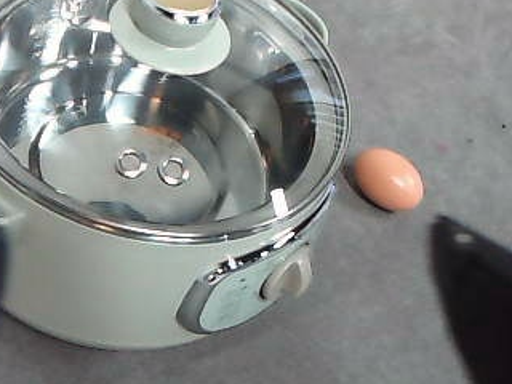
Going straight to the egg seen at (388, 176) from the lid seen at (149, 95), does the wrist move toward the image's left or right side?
right
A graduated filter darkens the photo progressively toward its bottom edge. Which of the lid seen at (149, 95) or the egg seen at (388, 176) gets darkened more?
the egg
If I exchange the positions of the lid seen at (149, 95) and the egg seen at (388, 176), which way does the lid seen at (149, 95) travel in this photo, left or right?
right
